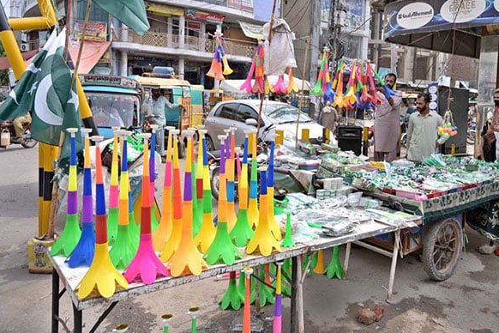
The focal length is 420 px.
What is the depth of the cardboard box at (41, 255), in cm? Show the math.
Opposite edges: (39, 239), (39, 273)
Actual size ≈ 34.8 cm
Size in the image = 273 − 239 = 34 px
Distance from the camera = focal length × actual size / size in the image = 420 × 34.8 / 34 = 429.9 cm
